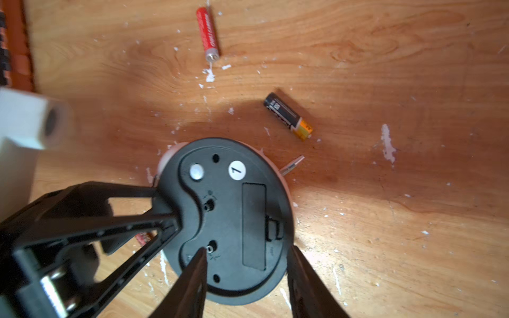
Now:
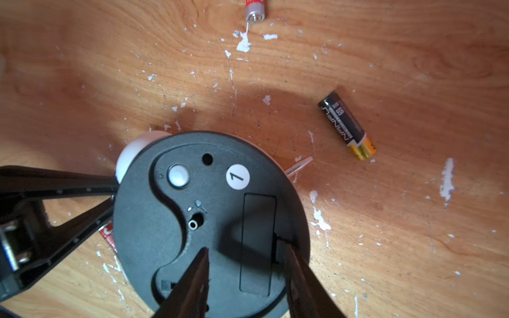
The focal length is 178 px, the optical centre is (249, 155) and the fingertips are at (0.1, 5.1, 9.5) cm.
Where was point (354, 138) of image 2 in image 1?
[292, 123]
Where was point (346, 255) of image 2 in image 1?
[315, 229]
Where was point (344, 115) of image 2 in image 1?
[281, 108]
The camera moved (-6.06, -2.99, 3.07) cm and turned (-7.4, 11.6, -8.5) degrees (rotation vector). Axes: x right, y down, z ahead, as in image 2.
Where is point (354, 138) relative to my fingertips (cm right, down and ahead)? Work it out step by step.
Match in image 1: (292, 123)
Lens distortion: small
Corrected for the turn = (292, 123) rotated by (7.4, -11.6, 8.5) degrees = (262, 104)
Shift in x = 262 - 354 = -92 px
Pixels from centre = 262 - 249 = 13 px
Depth = (focal length × move right - pixels from centre × move ahead) / shift = (178 × (-6.06) - 13 × 3.07) / (-92) = (-1078.68 - 39.91) / (-92) = -1118.59 / (-92) = 12.2 cm
Right of the camera = (x - centre x) × depth / focal length = (354 - 249) × 12.2 / 178 = 7.2 cm
Down from the camera = (y - centre y) × depth / focal length = (138 - 155) × 12.2 / 178 = -1.2 cm
Offset = (right, down, depth) - fingertips = (7.2, -1.2, 12.2) - (0.1, 5.1, 9.5) = (7.1, -6.3, 2.7) cm
Is that point where the fingertips would close? no
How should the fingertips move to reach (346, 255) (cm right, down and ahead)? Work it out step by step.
Match in image 1: (315, 229)
Lens distortion: small
Corrected for the turn = (315, 229) rotated by (7.4, -11.6, 8.5) degrees = (266, 206)
Shift in x = 266 - 346 = -80 px
Pixels from centre = 266 - 249 = 17 px
Depth = (focal length × move right - pixels from centre × move ahead) / shift = (178 × (-6.06) - 17 × 3.07) / (-80) = (-1078.68 - 52.19) / (-80) = -1130.87 / (-80) = 14.1 cm
Right of the camera ≈ 7.7 cm
Down from the camera ≈ 7.4 cm
Offset = (right, down, depth) - fingertips = (7.7, 7.4, 14.1) - (0.1, 5.1, 9.5) = (7.6, 2.3, 4.6) cm
Is that point where the fingertips would close? no
